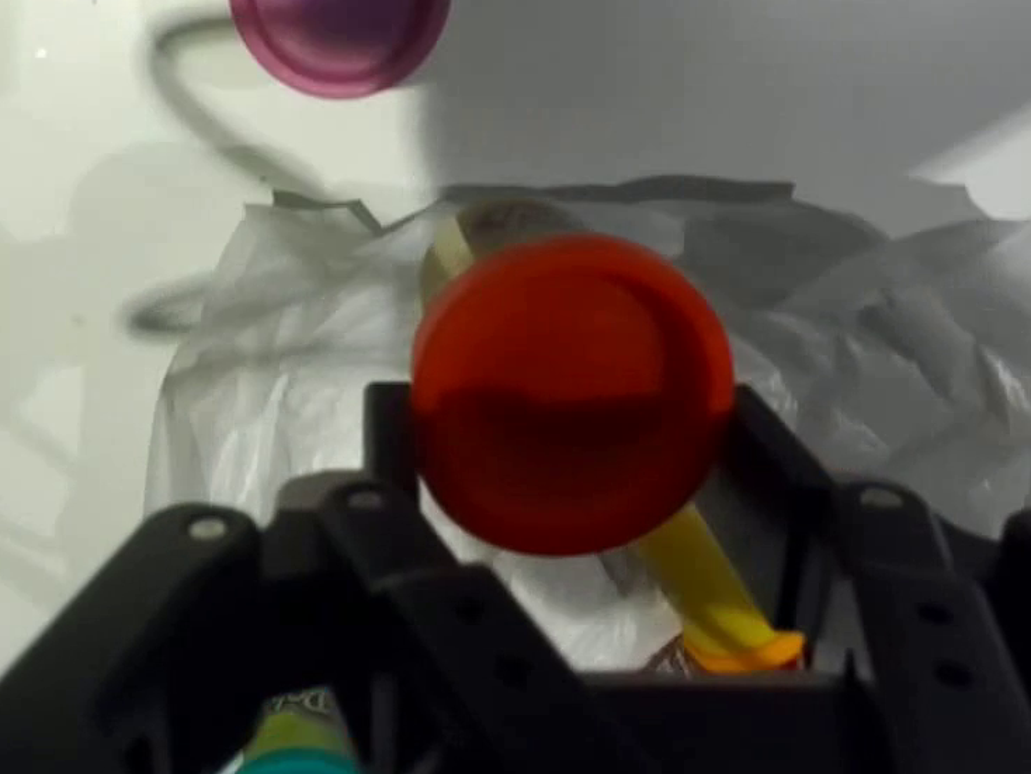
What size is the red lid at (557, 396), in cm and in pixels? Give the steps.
Actual size ≈ 4.7 cm
Endpoints: (414, 416), (731, 374)
Size in pixels = √((731 − 414)² + (416 − 374)²) = 320 px
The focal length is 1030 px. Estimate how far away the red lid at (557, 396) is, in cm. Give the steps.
Distance = focal length × actual size / size in pixels = 1030 × 4.7 / 320 = 15.1 cm
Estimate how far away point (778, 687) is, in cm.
9.6
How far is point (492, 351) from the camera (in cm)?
15.4
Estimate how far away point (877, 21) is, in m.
0.289
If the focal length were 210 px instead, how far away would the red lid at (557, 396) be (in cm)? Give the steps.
Distance = focal length × actual size / size in pixels = 210 × 4.7 / 320 = 3.1 cm
